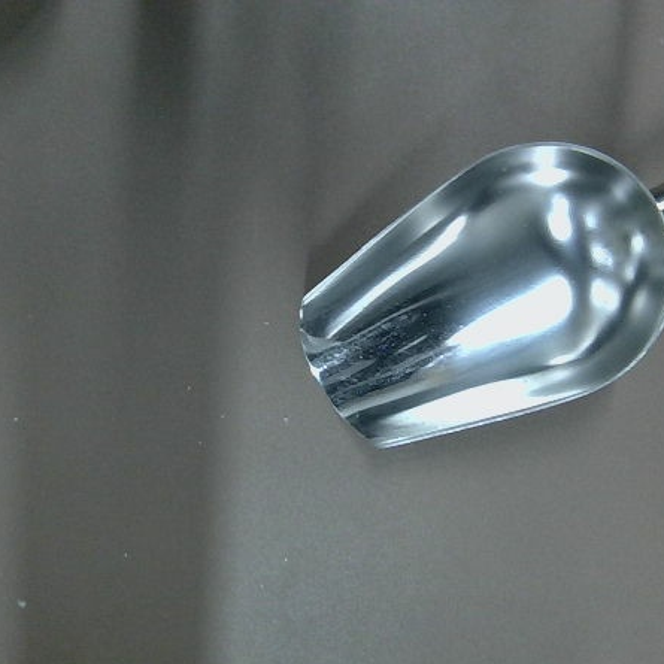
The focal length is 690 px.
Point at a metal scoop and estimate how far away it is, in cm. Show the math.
Position in the image: (494, 312)
Opposite edges: (553, 144), (624, 372)
Size in the image = sqrt((624 - 553)**2 + (372 - 144)**2) = 239 px
Actual size ~ 8.9 cm
Distance = focal length * actual size / size in the image = 690 * 8.9 / 239 = 25.7 cm
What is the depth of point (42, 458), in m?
0.29
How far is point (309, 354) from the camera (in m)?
0.29
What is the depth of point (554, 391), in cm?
27.0
